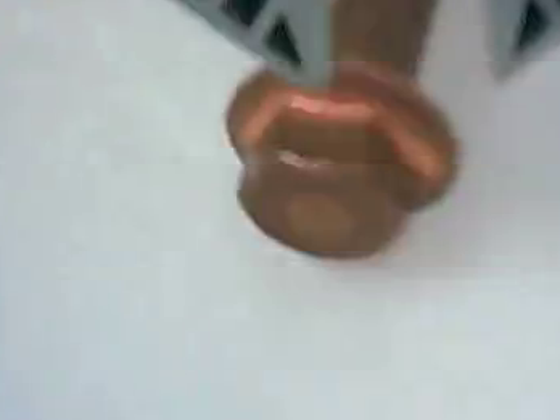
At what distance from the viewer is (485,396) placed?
0.20 meters

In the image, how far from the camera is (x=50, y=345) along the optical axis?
0.18 m

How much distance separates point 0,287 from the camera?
173 millimetres

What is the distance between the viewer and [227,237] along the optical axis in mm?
172

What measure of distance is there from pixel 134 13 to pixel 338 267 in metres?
0.08

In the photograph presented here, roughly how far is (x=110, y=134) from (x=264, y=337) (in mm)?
65

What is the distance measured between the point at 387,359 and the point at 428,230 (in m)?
0.04

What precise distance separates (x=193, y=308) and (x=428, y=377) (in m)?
0.07

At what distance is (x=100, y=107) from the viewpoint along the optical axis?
6.13 inches

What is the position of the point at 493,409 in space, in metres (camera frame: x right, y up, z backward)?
(0.057, -0.054, -0.199)

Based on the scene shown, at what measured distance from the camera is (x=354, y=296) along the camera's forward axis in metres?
0.18

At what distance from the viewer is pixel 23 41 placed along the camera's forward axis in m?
0.15

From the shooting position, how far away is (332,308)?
0.18 metres

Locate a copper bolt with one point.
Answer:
[343, 150]

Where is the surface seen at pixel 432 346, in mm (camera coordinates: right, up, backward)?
(39, -35, -189)
